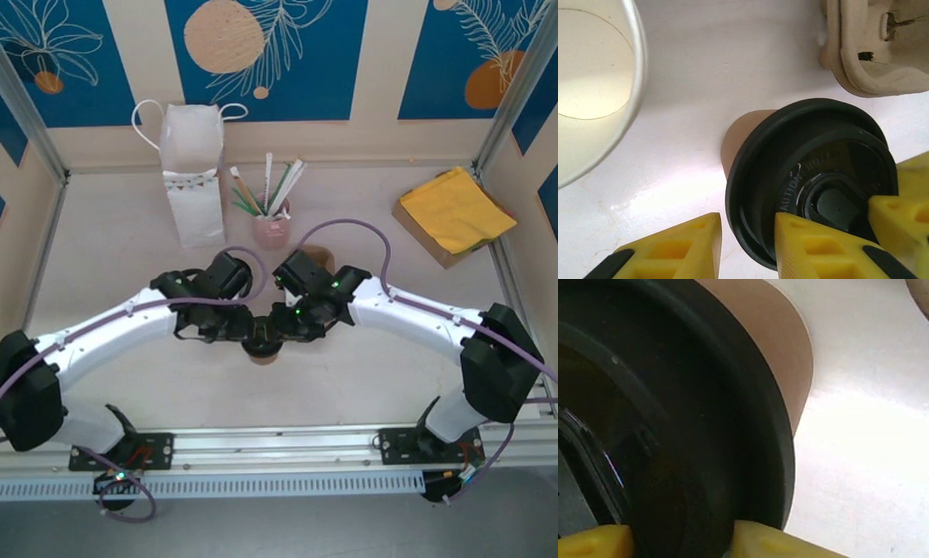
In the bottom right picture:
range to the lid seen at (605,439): 8 cm
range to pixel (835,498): 19 cm
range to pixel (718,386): 8 cm
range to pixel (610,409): 8 cm
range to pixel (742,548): 8 cm
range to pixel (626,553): 9 cm
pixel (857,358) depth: 17 cm
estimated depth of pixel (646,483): 8 cm
